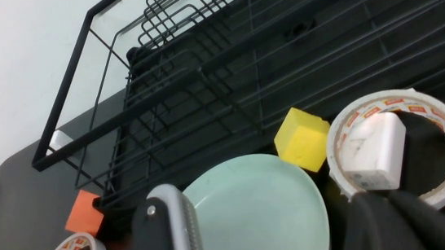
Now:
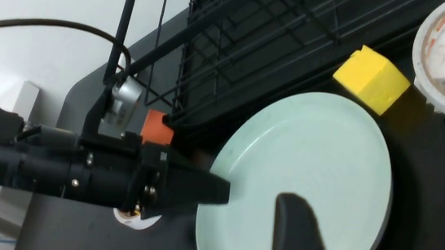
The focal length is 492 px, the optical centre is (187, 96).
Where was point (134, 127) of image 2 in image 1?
[64, 210]
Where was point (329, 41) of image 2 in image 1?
[254, 131]
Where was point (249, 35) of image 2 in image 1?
[182, 120]
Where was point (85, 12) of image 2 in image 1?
[21, 89]
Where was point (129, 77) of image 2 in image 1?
[59, 160]
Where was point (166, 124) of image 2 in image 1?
[96, 207]
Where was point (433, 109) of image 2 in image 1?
[347, 200]
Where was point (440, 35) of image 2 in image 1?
[351, 130]
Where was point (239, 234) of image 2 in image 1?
out of view
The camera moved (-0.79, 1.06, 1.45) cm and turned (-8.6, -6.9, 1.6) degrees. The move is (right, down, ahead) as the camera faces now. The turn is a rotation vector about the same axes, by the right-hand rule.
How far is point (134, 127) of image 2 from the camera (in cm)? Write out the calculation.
Match in image 1: (64, 210)
Lens distortion: small
Corrected for the turn = (64, 210) rotated by (8.6, 6.9, -1.6) degrees = (130, 135)
Parallax in y = 135 - 127 = 8 px, too small to triangulate
Depth ≈ 66.4 cm
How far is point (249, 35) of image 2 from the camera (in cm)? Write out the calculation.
Match in image 1: (182, 120)
Lens distortion: small
Corrected for the turn = (182, 120) rotated by (8.6, 6.9, -1.6) degrees = (241, 45)
Parallax in y = 45 - 35 = 10 px
Pixels from centre = 45 - 96 = -51 px
Depth = (focal length * move down - pixels from centre * move ahead) / parallax = (492 * 1.06 - (-51) * 1.45) / 10 = (521.52 - (-73.95)) / 10 = 595.47 / 10 = 59.5 cm
